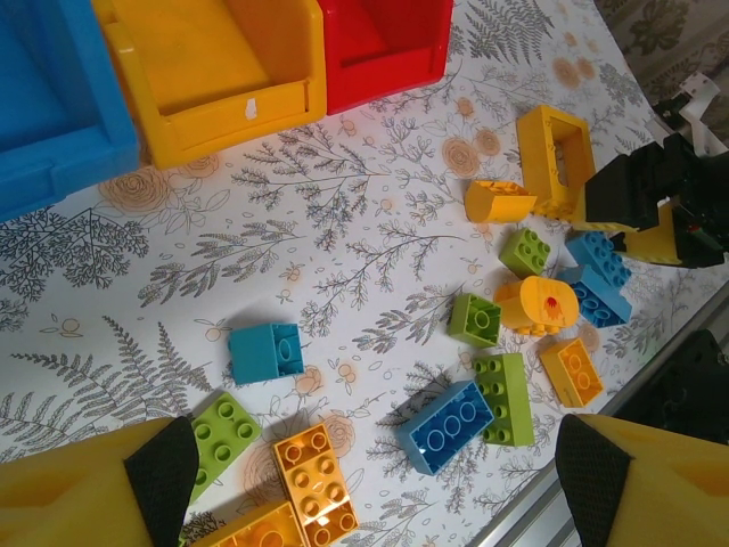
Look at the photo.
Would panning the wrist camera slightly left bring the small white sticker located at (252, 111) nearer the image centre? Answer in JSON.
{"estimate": "yes"}
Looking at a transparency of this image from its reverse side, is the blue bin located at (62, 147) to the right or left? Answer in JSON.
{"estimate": "right"}
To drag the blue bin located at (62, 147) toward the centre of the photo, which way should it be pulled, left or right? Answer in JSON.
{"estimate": "right"}
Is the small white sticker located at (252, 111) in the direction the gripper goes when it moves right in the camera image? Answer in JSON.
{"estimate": "no"}
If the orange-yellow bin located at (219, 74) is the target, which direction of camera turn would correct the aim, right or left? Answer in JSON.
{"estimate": "left"}
